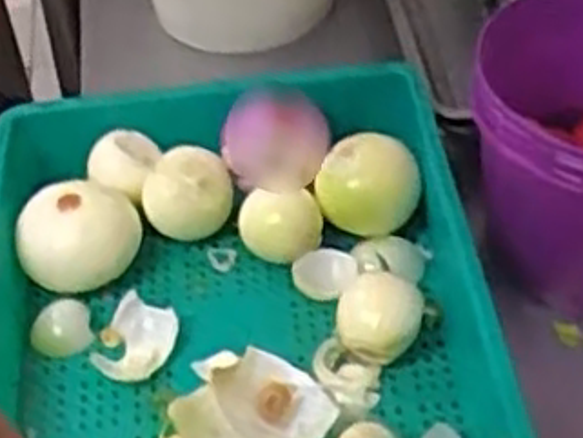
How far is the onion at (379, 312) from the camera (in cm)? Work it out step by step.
Edges: (379, 271), (379, 365)
Actual size ≈ 7.2 cm
Apparent size = 365 − 271 = 94 px
Focal length ≈ 1170 px
Depth = focal length × actual size ÷ apparent size = 1170 × 7.2 ÷ 94 = 89.6 cm
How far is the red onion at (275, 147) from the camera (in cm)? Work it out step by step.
Edges: (219, 141), (331, 141)
Actual size ≈ 9.5 cm
Apparent size = 331 − 219 = 112 px
Depth = focal length × actual size ÷ apparent size = 1170 × 9.5 ÷ 112 = 99.2 cm
